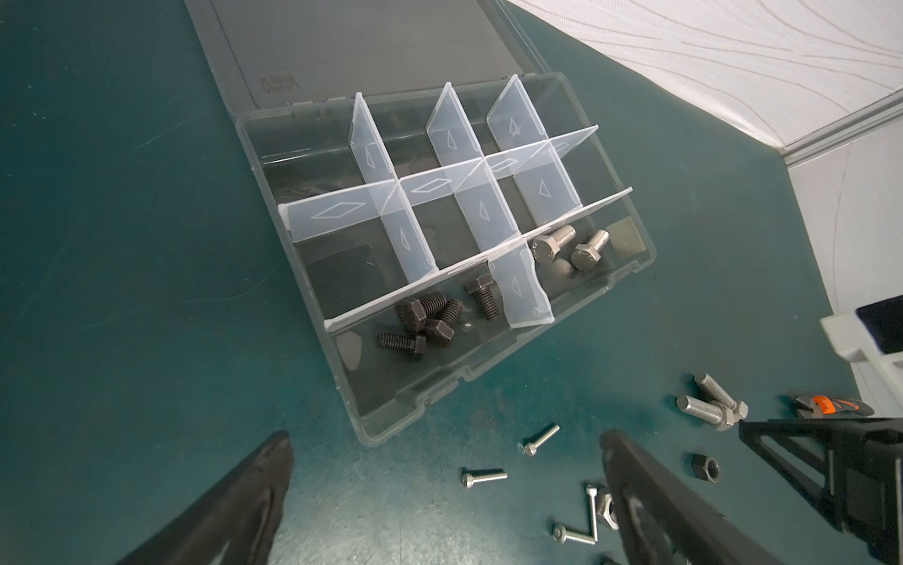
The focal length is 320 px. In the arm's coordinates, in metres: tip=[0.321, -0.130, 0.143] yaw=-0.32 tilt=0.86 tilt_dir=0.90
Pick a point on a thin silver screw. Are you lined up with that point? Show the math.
Thin silver screw: at (562, 534)
Spot straight below the gripper: (384, 426)
Error right in the picture ≈ 0.146 m
Error up in the picture ≈ -0.079 m
Picture right, in the arm's axes = (cos(yaw), sin(yaw)) = (cos(-0.32), sin(-0.32)) = (0.949, -0.315)
Picture up, in the arm's axes = (-sin(yaw), cos(yaw)) = (0.315, 0.949)
Move = error right × picture right + error up × picture up = 0.146 × (0.949, -0.315) + (-0.079) × (0.315, 0.949) = (0.114, -0.121) m
New position = tip + move = (0.321, -0.130) + (0.114, -0.121) = (0.435, -0.251) m
Length of the move = √(0.114² + (-0.121)²) = 0.166 m
Lined up (within 0.02 m)? 0.166 ≥ 0.02, so no
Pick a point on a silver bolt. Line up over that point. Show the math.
Silver bolt: at (531, 446)
Spot straight below the gripper: (384, 426)
Error right in the picture ≈ 0.124 m
Error up in the picture ≈ -0.022 m
Picture right, in the arm's axes = (cos(yaw), sin(yaw)) = (cos(-0.32), sin(-0.32)) = (0.949, -0.315)
Picture up, in the arm's axes = (-sin(yaw), cos(yaw)) = (0.315, 0.949)
Move = error right × picture right + error up × picture up = 0.124 × (0.949, -0.315) + (-0.022) × (0.315, 0.949) = (0.111, -0.060) m
New position = tip + move = (0.321, -0.130) + (0.111, -0.060) = (0.432, -0.190) m
Length of the move = √(0.111² + (-0.060)²) = 0.126 m
Lined up to begin with (within 0.02 m)? 0.126 ≥ 0.02, so no
